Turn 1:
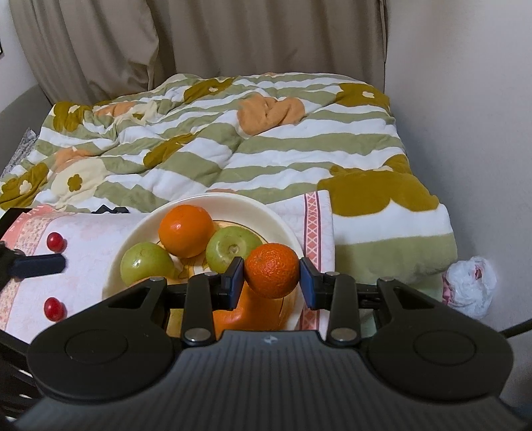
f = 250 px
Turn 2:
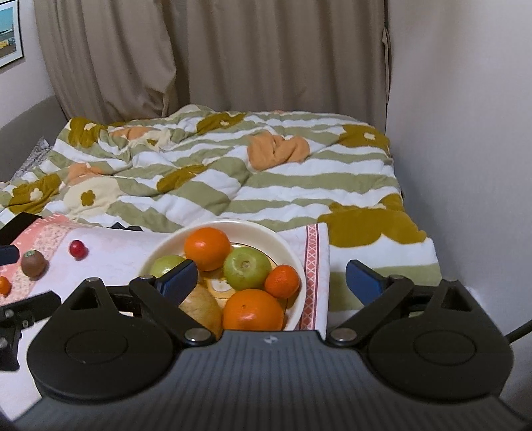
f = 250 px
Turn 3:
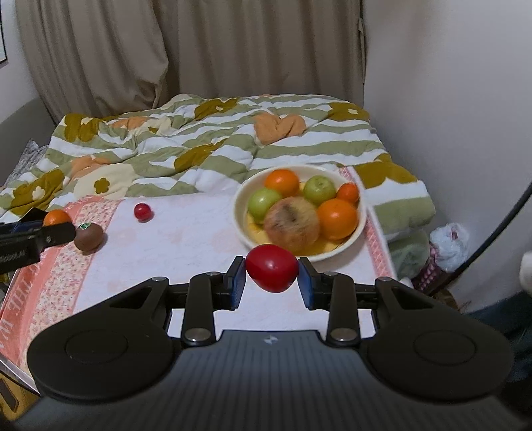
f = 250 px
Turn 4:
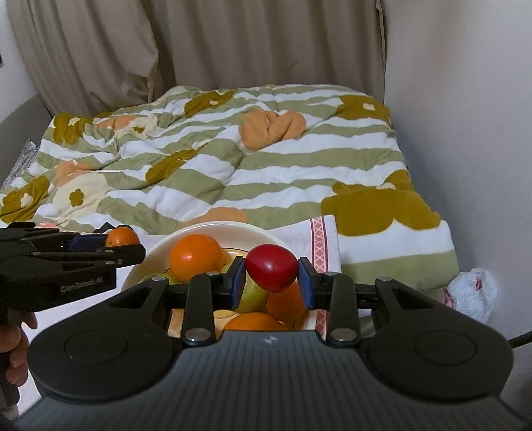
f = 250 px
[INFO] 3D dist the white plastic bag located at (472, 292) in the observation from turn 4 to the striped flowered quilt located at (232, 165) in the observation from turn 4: 0.720 meters
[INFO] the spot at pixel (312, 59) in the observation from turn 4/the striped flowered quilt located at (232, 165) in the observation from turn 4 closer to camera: The striped flowered quilt located at (232, 165) in the observation from turn 4
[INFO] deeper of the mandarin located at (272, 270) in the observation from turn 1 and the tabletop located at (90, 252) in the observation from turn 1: The tabletop
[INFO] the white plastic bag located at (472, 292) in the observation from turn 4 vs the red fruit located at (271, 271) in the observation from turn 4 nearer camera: The red fruit
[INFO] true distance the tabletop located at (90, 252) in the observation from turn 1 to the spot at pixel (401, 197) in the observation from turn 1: 0.482 meters
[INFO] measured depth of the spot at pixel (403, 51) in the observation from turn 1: 0.703 meters
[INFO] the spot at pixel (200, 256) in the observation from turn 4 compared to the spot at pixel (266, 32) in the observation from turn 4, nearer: The spot at pixel (200, 256) in the observation from turn 4
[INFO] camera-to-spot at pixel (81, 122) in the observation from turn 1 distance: 0.838 meters
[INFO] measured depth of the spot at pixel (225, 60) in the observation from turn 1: 1.124 meters
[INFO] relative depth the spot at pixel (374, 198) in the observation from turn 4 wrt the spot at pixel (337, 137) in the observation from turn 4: -0.277 meters
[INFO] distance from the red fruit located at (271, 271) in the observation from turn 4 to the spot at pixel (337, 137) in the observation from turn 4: 0.661 meters
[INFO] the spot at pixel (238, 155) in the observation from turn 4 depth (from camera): 0.710 meters
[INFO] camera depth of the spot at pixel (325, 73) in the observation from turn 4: 1.125 meters
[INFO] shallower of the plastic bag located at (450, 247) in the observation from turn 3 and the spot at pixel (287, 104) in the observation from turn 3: The plastic bag located at (450, 247) in the observation from turn 3
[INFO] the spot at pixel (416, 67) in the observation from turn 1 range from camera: 0.641 meters
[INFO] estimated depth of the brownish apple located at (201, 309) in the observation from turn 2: 0.202 meters
